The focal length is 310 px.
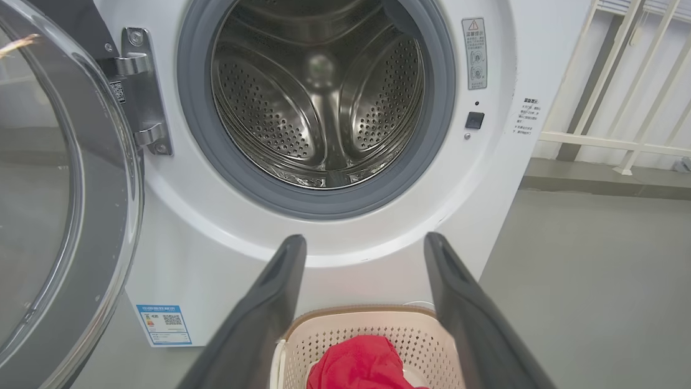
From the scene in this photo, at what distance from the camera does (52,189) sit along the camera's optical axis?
0.260 meters

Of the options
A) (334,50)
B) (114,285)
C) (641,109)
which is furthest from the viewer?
(641,109)

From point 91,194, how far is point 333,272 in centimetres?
33.8

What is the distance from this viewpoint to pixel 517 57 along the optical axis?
1.217ft

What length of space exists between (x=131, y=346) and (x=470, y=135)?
73.9cm

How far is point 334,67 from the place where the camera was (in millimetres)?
738

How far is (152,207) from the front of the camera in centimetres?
42.9

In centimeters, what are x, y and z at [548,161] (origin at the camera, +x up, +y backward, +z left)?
(18.6, -161.7, -113.2)

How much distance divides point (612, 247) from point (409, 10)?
122.6 centimetres

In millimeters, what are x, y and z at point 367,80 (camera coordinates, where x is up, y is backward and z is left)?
(271, -746, -56)

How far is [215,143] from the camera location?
41.6cm

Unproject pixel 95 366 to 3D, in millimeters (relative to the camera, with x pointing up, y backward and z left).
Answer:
(-321, -554, 470)

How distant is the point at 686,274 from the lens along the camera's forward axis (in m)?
0.918

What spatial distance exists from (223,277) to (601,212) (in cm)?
159.1

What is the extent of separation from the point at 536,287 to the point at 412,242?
23.14 inches

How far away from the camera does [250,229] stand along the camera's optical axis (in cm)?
48.0

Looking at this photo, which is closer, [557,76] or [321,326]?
[557,76]

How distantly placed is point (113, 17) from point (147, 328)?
492mm

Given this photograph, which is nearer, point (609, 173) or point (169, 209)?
point (169, 209)

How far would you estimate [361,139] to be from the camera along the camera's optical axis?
0.819m

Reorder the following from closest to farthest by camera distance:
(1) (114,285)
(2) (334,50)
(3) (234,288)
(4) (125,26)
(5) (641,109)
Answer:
(1) (114,285)
(4) (125,26)
(3) (234,288)
(2) (334,50)
(5) (641,109)

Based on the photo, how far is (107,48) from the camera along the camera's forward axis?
12.06 inches

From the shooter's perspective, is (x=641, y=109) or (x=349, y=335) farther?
(x=641, y=109)
